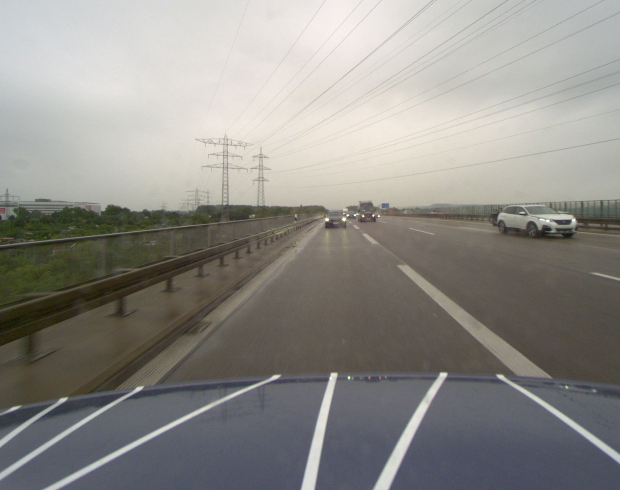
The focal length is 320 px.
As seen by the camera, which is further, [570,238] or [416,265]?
[570,238]

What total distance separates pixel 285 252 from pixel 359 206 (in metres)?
31.9

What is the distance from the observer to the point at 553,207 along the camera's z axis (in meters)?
48.7

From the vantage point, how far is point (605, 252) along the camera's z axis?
968 cm

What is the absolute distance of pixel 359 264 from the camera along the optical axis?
9.26 m

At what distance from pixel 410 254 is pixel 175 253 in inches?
287

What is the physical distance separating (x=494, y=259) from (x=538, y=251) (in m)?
2.56

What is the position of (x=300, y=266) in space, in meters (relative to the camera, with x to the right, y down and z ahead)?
(-0.25, 0.62, 9.90)

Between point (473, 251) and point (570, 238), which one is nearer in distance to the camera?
point (473, 251)

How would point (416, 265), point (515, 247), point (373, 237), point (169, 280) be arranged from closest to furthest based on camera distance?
point (169, 280), point (416, 265), point (515, 247), point (373, 237)

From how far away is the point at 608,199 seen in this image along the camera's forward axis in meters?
37.7

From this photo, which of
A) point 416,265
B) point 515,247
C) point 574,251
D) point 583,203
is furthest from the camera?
point 583,203

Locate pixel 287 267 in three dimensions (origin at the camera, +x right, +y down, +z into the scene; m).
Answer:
(-0.64, 0.64, 9.93)

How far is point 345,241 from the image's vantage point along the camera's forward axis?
1602cm

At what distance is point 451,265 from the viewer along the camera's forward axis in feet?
28.1

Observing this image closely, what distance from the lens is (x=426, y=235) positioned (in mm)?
18013

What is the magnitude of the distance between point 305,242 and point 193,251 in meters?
8.36

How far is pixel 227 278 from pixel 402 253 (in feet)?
20.1

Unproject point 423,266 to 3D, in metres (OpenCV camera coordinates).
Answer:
(3.08, 0.57, 8.63)

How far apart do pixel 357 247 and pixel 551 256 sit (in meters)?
6.78

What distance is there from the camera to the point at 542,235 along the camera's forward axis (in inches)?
624

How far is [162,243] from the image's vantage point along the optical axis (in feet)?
25.1

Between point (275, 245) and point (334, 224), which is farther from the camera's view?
point (334, 224)
